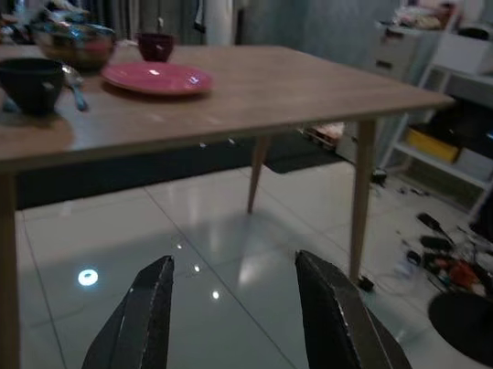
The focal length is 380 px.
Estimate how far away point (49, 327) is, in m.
1.06
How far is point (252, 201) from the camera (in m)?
1.61
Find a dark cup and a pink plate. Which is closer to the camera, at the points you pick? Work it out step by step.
Dark cup: pixel (156, 46), depth ≈ 82.2 cm
Pink plate: pixel (150, 78), depth ≈ 74.0 cm
Depths: 74.0 < 82.2
Answer: pink plate
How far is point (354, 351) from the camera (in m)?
0.07
